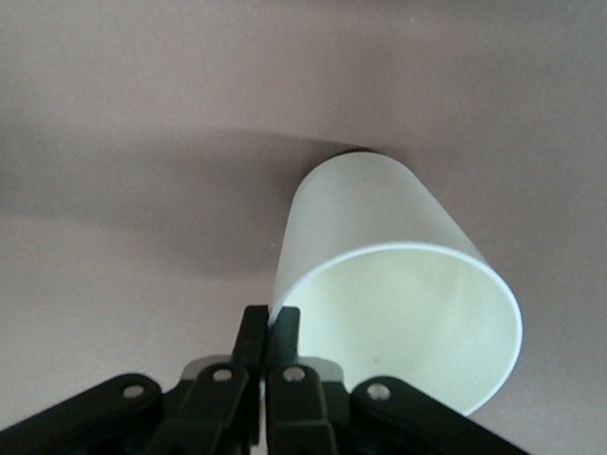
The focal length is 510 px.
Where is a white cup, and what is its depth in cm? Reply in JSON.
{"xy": [399, 297], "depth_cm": 21.5}
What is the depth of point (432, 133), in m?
0.212
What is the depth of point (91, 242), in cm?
23.3
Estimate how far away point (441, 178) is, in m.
0.221
